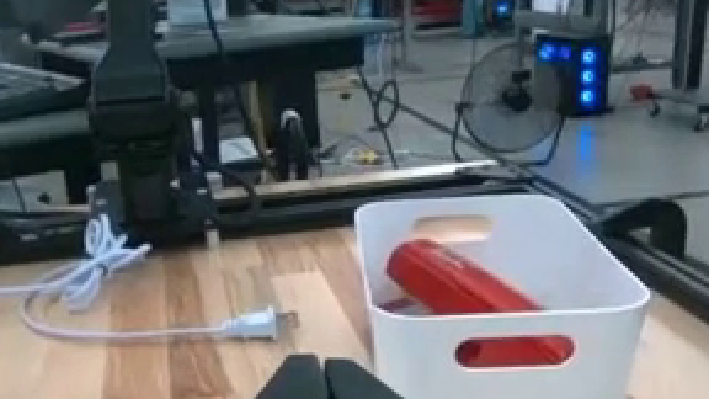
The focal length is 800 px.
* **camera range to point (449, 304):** 49.9 cm
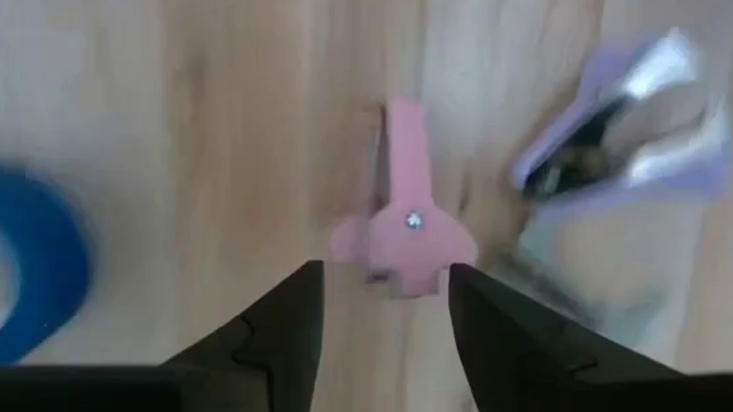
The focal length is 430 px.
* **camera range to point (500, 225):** 14.3 cm
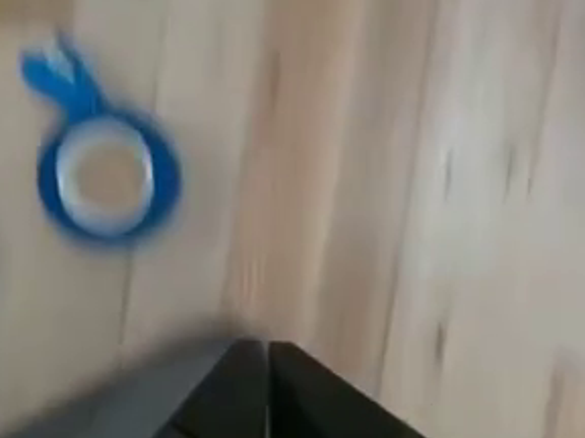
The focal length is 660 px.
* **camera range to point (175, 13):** 30.6 cm
